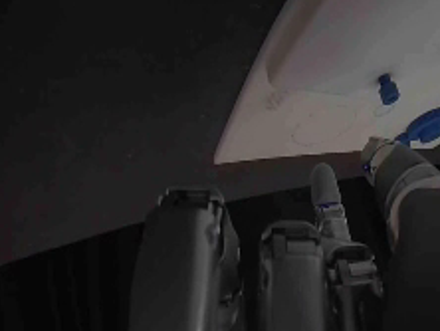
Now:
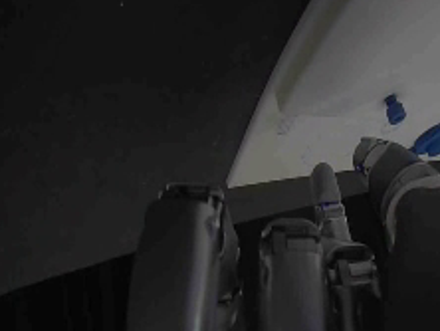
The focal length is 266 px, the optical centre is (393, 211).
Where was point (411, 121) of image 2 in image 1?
[404, 104]
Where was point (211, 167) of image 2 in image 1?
[199, 142]
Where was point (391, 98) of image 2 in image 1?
[385, 77]
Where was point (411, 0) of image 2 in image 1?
out of view
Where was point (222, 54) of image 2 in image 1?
[213, 22]
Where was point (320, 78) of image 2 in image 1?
[312, 51]
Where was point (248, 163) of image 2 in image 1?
[237, 137]
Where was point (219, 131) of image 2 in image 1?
[206, 104]
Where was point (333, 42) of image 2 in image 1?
[327, 13]
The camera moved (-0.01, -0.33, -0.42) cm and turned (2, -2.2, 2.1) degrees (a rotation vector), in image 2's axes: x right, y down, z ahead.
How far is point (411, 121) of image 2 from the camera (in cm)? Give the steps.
Same point in image 1: (404, 104)
Lens distortion: too large to triangulate
Depth by eye ≈ 27.6 cm
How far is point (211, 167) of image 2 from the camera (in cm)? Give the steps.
Same point in image 1: (199, 142)
Lens distortion: too large to triangulate
Depth by eye ≈ 18.0 cm
